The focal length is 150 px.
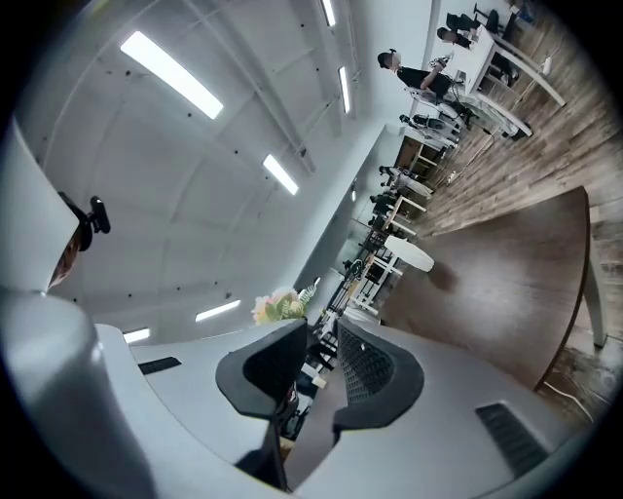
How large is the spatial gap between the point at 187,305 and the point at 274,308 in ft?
11.803

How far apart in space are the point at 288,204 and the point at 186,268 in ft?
9.663

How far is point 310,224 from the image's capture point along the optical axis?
156.69 inches

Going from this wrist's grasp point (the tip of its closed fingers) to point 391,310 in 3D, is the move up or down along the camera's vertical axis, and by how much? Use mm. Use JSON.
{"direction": "down", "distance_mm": 230}

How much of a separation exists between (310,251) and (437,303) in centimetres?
365.5

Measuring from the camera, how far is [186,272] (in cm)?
236.0

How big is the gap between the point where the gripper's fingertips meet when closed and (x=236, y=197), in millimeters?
3226

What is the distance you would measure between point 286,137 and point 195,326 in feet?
15.398

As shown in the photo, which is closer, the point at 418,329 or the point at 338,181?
the point at 418,329

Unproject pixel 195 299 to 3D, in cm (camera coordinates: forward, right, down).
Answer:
(262.2, -272.6, 112.3)

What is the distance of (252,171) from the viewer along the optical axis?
260.7 centimetres

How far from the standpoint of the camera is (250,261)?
13.066 feet

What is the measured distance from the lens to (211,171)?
6.302 ft

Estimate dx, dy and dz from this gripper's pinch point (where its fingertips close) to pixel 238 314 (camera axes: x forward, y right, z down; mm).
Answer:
(3782, -2355, 1894)

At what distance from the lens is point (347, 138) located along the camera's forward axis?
12.308 ft

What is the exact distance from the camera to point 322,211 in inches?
154.06

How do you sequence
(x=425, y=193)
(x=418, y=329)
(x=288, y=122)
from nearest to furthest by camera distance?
(x=418, y=329) → (x=288, y=122) → (x=425, y=193)

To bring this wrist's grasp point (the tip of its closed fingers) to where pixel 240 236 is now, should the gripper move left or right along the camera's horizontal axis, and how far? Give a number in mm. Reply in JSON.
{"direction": "left", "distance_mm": 1880}

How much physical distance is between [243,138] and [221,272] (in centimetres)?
301.6

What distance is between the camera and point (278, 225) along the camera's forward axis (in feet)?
13.517

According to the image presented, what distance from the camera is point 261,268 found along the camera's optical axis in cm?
421.7

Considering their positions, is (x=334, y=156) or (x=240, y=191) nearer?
(x=240, y=191)

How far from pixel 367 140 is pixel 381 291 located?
13.620ft

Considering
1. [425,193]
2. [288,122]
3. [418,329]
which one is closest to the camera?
[418,329]

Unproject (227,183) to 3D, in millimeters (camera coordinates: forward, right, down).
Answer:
(2316, -1656, -1190)

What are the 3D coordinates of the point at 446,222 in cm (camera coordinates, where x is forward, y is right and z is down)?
(175.6, 188.4, -38.8)

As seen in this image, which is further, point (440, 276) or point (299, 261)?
point (299, 261)
